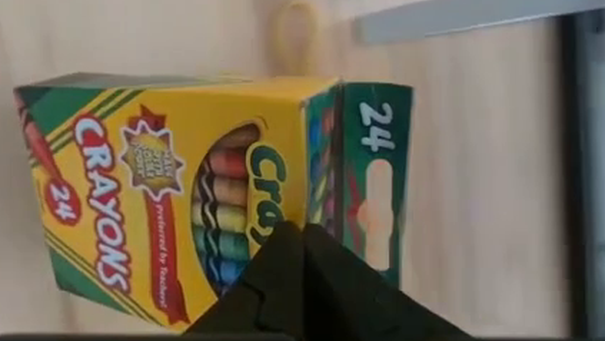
### Is the spot at (x=302, y=287) less than 4.4 cm away from where the picture was taken?
No

### Is the spot at (x=225, y=106) less than 5 cm away from where the picture was taken?
No

### Is the spot at (x=376, y=314) less than 9.1 cm away from where the picture was taken?
Yes

### Is the spot at (x=188, y=218) less than 20 cm away from where the picture was taken?
Yes

### Is the spot at (x=148, y=222) less than 30 cm away from where the picture was taken?
Yes

### Is the spot at (x=519, y=239) less than 20 cm away from where the picture was taken?
No

